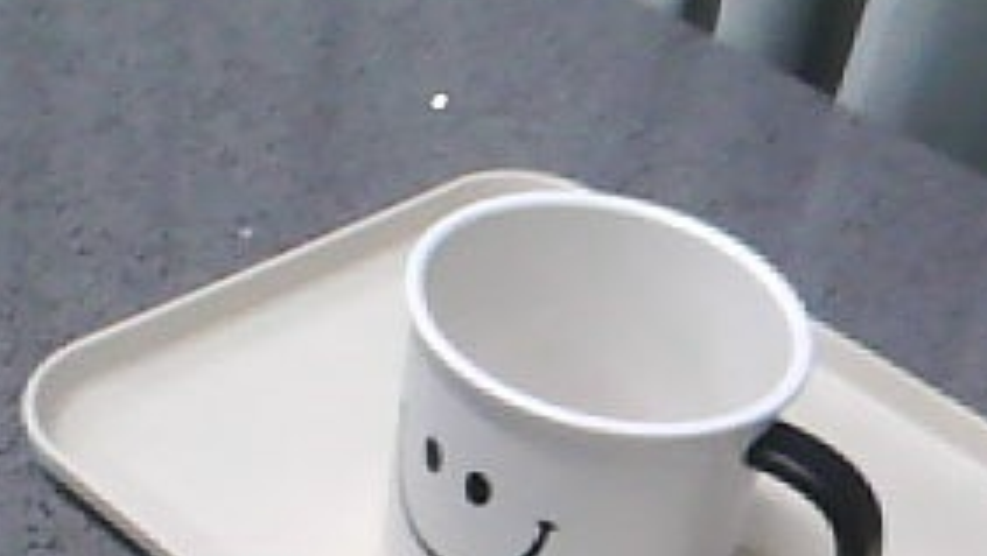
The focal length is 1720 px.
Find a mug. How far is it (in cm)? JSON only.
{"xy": [607, 351], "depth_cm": 44.1}
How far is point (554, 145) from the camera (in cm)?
62.6
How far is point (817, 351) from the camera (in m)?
0.538
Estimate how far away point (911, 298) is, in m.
0.586
